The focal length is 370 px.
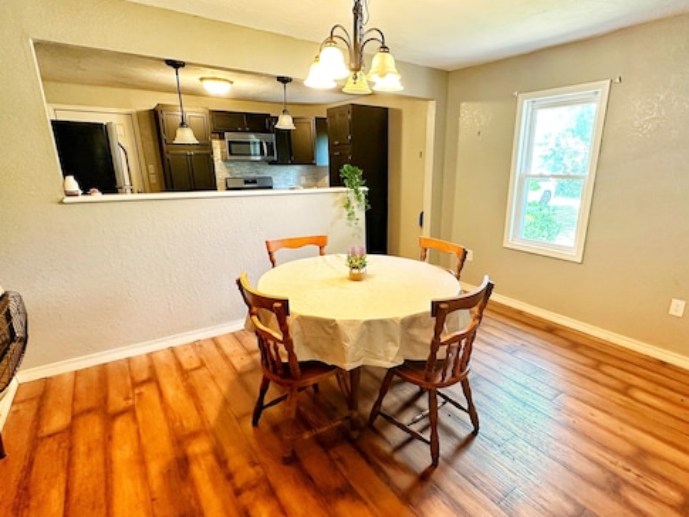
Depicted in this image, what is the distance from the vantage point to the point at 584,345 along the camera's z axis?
2778mm

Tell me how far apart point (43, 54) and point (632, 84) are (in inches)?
189

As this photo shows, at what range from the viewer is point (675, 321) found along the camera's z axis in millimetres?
2448

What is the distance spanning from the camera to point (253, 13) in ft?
8.41

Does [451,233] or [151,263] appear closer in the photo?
[151,263]

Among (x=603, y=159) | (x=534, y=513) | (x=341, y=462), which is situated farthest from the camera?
(x=603, y=159)

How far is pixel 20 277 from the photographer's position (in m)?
2.50

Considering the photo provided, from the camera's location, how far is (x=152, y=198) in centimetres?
279

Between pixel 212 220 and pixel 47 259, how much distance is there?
1037 millimetres

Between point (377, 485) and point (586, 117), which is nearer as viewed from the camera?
point (377, 485)

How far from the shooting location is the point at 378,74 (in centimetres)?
179

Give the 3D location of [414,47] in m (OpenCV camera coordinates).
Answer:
(0.62, -1.81, 3.15)

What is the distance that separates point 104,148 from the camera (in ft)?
16.0

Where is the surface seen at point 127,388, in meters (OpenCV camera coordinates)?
(-1.39, 0.85, 2.49)

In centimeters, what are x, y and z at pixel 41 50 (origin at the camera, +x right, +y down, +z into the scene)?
(-245, -170, 329)

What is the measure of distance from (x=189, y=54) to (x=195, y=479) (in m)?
2.62

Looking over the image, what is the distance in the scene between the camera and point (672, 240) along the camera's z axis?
2.41 metres

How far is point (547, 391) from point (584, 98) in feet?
7.73

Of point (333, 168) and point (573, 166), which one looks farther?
point (333, 168)

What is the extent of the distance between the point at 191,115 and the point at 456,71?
3462 mm

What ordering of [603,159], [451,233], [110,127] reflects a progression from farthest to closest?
[110,127]
[451,233]
[603,159]

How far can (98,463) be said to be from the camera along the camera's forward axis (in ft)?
6.17

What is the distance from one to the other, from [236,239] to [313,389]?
1.48 m
